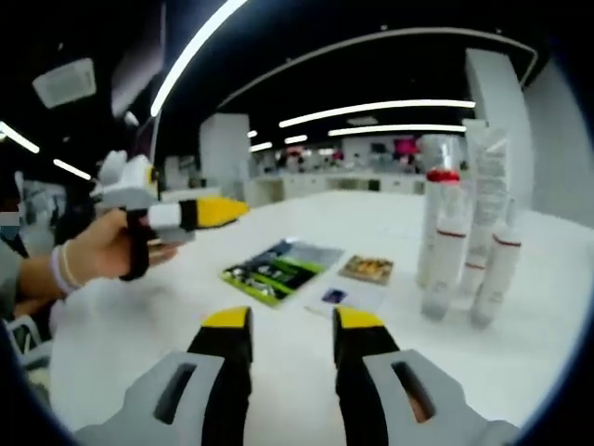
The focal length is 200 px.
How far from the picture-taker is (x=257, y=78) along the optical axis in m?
2.833

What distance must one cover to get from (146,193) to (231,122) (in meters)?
5.055

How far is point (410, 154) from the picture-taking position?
380.7cm

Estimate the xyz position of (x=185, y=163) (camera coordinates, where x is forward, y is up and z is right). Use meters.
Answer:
(4.651, 1.629, -3.005)

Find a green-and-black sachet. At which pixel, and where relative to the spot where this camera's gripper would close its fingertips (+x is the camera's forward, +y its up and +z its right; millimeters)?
(275,269), offset (148, -12, -39)

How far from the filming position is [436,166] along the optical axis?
15.6 cm

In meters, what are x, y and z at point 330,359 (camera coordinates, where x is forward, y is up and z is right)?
(0.125, -0.106, 0.028)

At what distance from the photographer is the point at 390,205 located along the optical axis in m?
0.623

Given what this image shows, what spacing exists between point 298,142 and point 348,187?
10.186 ft

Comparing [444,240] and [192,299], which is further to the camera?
[192,299]

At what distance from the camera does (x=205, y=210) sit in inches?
6.54

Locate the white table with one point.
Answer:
[130,321]

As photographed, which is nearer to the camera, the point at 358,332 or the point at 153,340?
the point at 358,332

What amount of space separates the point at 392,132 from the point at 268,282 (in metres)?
5.628

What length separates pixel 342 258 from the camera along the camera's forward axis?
0.964 ft

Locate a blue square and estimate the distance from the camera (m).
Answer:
(334, 297), 0.204 m

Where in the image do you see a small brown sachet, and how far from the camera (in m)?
(368, 269), 0.251 m

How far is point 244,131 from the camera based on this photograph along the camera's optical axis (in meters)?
4.576

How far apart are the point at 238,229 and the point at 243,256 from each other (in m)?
0.180

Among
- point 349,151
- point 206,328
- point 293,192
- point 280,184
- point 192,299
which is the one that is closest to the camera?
point 206,328

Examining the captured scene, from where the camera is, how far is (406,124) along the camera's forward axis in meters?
4.178
